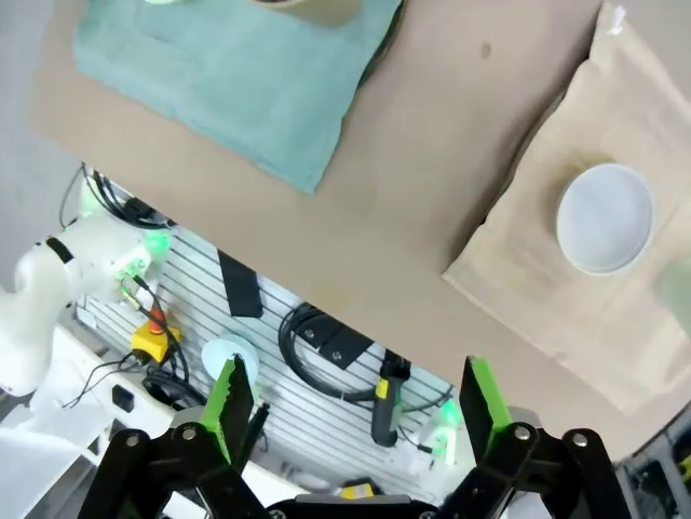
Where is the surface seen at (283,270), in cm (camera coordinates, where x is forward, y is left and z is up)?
(47.9, 8.2, -0.3)

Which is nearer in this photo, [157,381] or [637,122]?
[637,122]

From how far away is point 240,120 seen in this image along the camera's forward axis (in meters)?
0.390

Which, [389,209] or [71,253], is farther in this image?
[71,253]

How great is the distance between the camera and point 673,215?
0.343m

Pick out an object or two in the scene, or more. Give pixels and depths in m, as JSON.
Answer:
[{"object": "white bowl", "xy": [605, 216], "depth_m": 0.353}]

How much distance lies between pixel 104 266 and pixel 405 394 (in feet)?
1.924

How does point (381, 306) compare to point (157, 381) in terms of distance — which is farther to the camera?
point (157, 381)

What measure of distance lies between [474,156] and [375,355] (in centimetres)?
40.5

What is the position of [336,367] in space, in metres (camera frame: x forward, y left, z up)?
(0.703, 0.025, -0.181)

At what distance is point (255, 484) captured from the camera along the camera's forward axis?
804 millimetres

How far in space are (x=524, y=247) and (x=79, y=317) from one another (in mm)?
961

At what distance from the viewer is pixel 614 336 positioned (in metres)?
0.411

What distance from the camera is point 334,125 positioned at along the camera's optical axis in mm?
372

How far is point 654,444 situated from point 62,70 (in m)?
2.487

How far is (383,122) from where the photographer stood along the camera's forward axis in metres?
0.385

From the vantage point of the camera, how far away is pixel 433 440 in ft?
2.284

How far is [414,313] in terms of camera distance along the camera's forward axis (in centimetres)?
46.9
